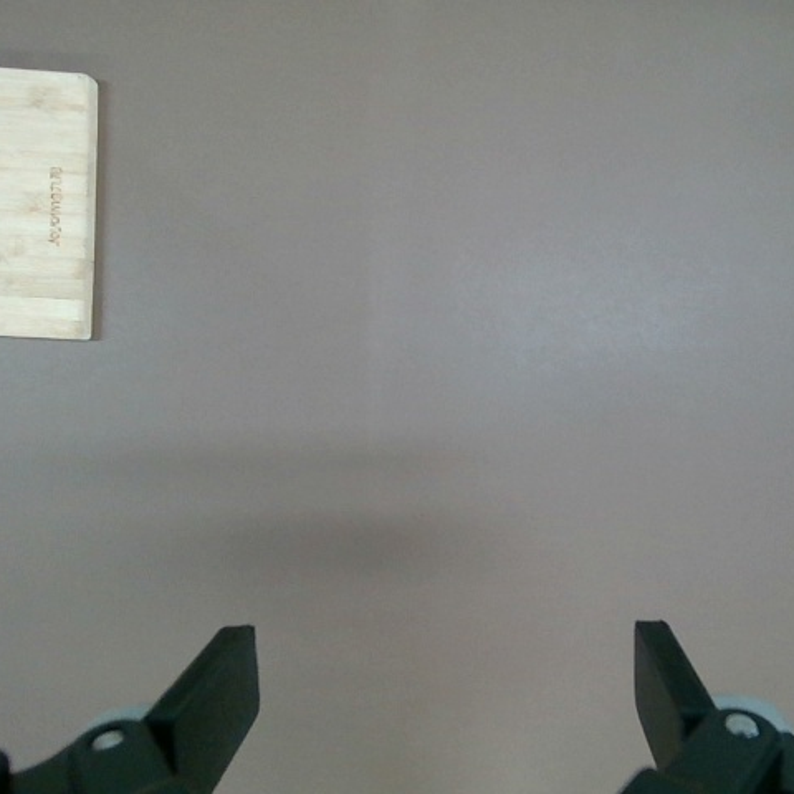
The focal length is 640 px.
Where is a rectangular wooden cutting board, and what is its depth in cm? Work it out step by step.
Position in the image: (27, 124)
Edge pixels: (26, 71), (26, 336)
Size in the image = 336 - 71 = 265 px
True size: about 23.8 cm
Distance = focal length * true size / size in the image = 640 * 23.8 / 265 = 57.5 cm
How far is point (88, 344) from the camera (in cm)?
59.8
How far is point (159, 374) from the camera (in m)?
0.60
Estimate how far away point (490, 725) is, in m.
0.62
